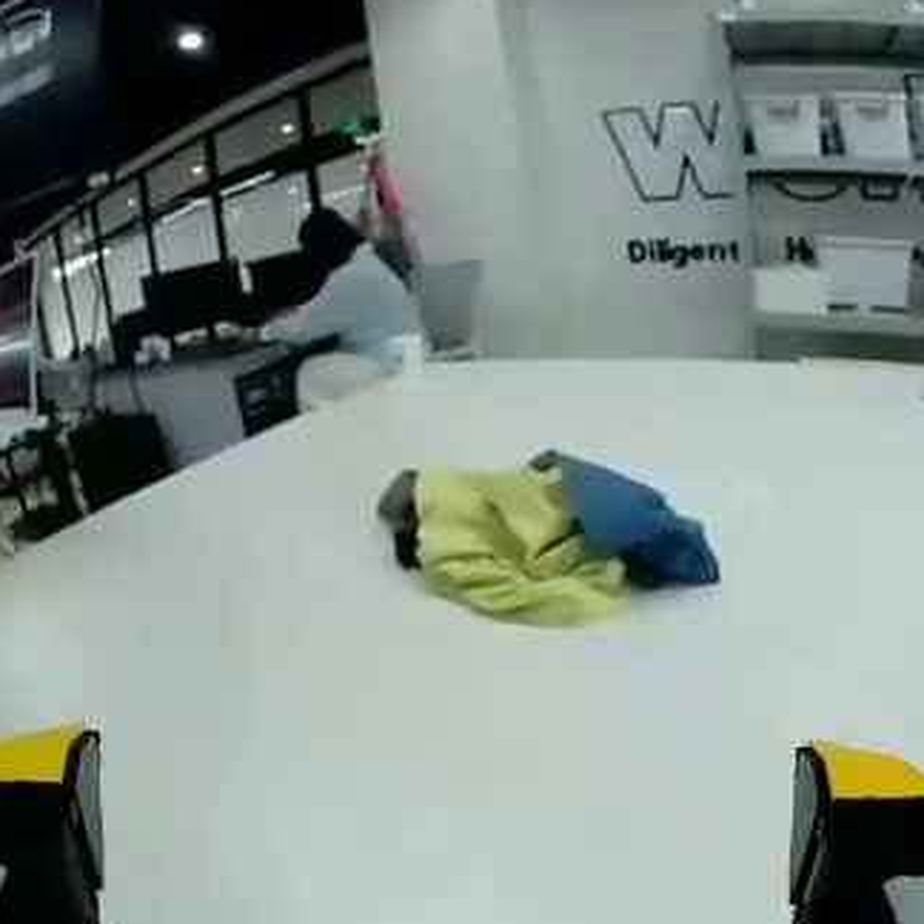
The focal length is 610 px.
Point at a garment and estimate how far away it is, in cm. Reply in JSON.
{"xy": [360, 306], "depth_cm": 228.5}
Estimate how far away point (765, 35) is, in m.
1.538
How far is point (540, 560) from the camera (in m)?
0.401
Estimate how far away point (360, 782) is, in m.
0.273
